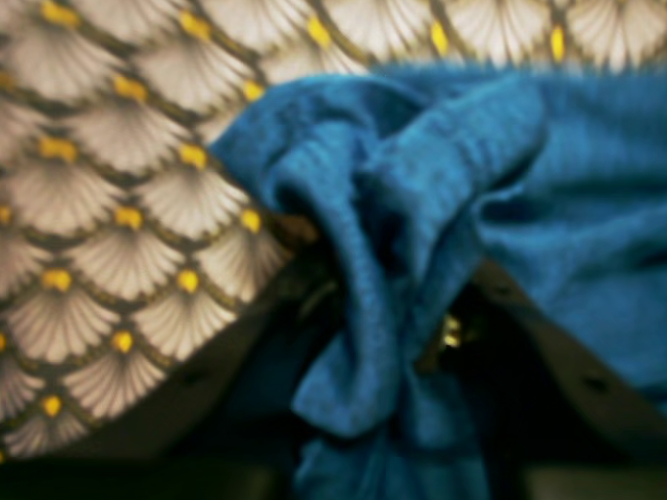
1. How far away from the viewer does the spot at pixel 194,187 sit?
I'd say 138 mm.
2. What is the Euclidean distance between the spot at pixel 602,299 and the spot at pixel 403,38?
I get 105 mm.
3. Along the viewing direction, how far away is the spot at pixel 99,162?
Approximately 140 mm.
4. From the camera, how far is the spot at pixel 251,73?
Approximately 134 mm.
